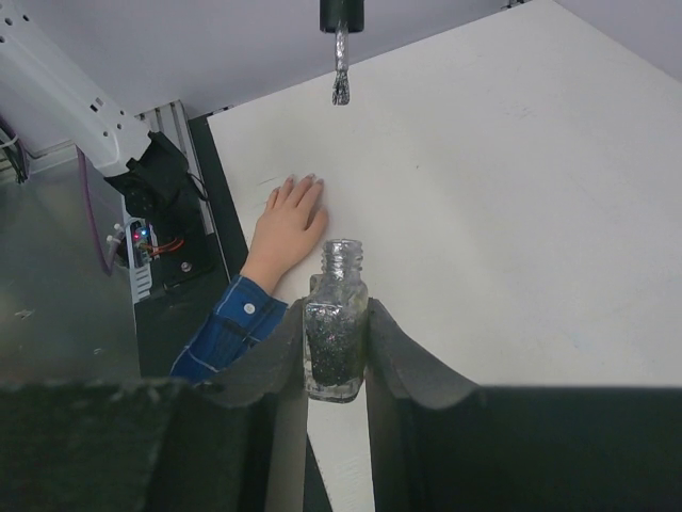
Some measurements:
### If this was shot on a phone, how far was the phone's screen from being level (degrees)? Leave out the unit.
34

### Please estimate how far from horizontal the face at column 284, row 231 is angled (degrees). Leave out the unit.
11

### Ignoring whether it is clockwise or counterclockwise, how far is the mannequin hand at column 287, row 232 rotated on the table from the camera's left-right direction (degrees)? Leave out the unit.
81

